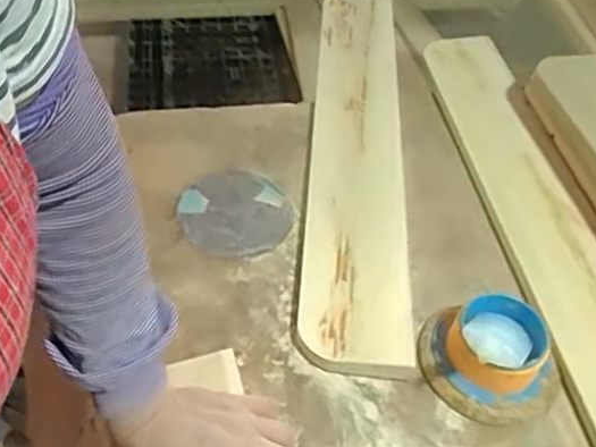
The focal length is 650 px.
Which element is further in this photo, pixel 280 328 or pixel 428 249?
pixel 428 249

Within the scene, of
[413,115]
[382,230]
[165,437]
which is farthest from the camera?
[413,115]

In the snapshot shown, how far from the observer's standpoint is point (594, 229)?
0.667m

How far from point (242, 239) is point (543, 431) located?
1.017 ft

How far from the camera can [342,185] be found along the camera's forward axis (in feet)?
2.239

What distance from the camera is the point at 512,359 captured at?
522 millimetres

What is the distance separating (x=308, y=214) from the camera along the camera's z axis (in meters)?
0.672

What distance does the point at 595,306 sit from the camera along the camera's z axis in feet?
2.007

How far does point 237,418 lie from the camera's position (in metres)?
0.479

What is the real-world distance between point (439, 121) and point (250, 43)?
3.811 feet

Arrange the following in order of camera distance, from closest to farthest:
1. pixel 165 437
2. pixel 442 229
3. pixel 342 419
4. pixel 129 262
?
pixel 129 262 < pixel 165 437 < pixel 342 419 < pixel 442 229

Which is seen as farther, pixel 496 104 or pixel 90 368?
pixel 496 104

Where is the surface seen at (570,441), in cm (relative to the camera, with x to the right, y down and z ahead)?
(21.5, 17.3, 54.2)

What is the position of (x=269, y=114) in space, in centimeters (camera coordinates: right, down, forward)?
(-3.5, -13.2, 78.3)

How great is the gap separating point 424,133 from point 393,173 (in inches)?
4.26

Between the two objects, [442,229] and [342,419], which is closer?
[342,419]

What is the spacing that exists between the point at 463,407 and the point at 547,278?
17.5cm

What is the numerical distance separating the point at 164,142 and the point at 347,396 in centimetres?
35.1

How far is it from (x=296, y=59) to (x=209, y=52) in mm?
264

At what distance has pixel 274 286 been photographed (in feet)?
2.030

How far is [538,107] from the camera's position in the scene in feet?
2.522

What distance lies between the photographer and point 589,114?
75.4 cm

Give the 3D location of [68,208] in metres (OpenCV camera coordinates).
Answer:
(-0.128, -0.009, 0.360)
